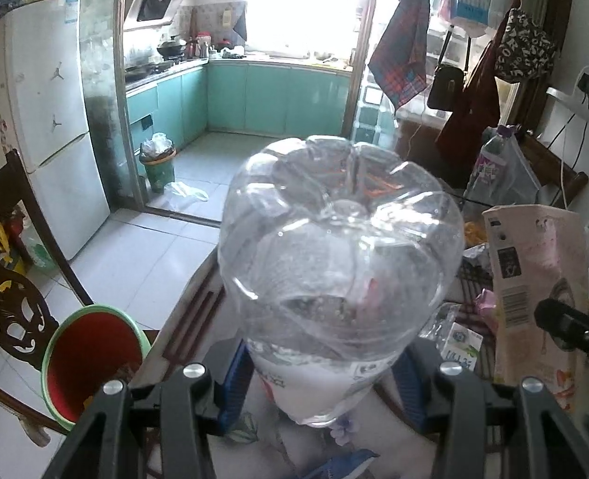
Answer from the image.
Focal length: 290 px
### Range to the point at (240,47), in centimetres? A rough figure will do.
236 centimetres

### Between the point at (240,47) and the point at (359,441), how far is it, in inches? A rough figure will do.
120 inches

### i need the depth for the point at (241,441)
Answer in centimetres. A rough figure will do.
26 centimetres

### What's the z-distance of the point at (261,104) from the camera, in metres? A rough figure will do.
2.50 metres

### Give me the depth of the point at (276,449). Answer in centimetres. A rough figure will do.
25 centimetres

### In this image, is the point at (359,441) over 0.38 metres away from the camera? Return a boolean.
False

